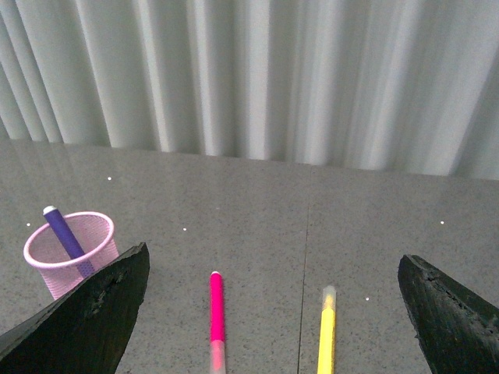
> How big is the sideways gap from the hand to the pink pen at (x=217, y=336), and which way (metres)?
left by 0.041
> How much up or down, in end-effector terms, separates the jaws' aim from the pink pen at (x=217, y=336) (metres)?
down by 0.219
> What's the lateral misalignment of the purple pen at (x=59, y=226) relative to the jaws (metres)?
left by 0.200
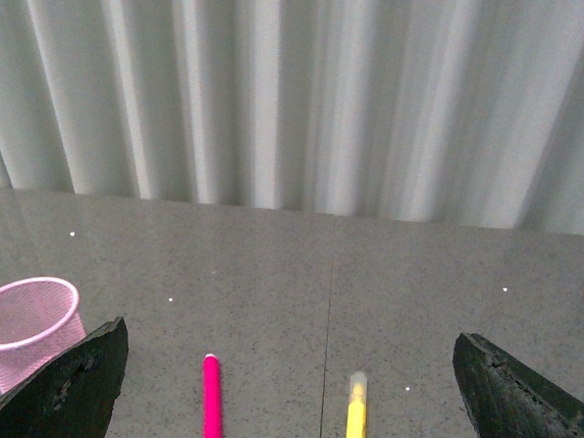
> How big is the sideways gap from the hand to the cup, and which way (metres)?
left by 0.218
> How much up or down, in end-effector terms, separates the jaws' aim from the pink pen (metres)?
down by 0.221
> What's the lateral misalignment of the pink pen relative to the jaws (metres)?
left by 0.047
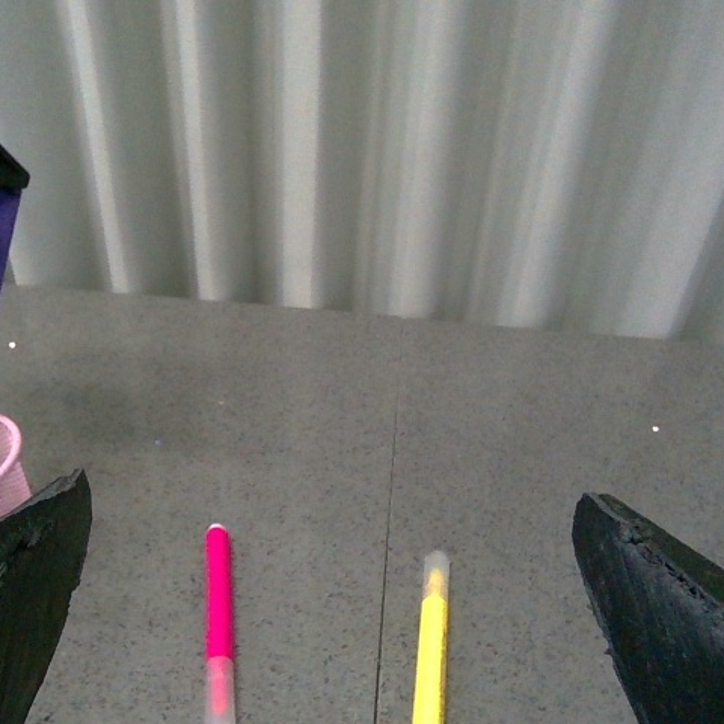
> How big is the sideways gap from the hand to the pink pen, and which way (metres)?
left by 0.044
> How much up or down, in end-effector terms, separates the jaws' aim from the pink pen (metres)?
down by 0.220
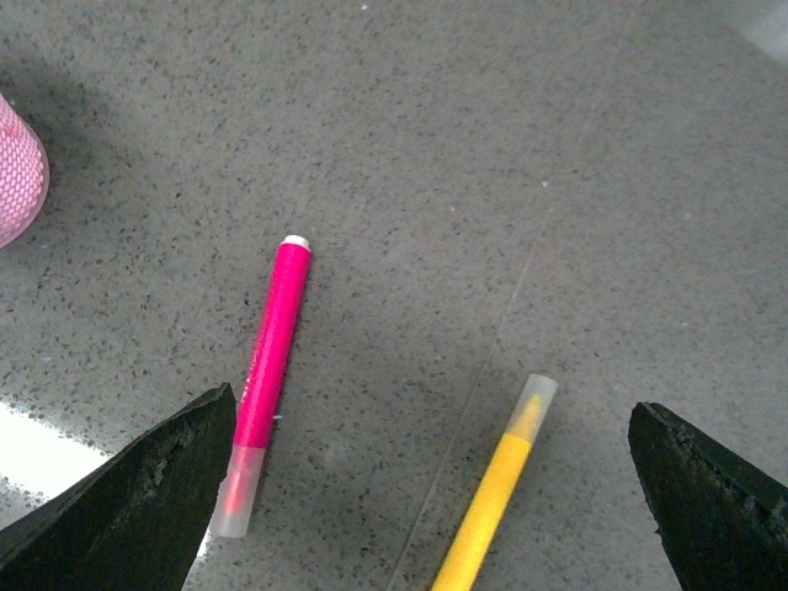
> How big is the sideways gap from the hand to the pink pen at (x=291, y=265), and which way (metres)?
left by 0.054
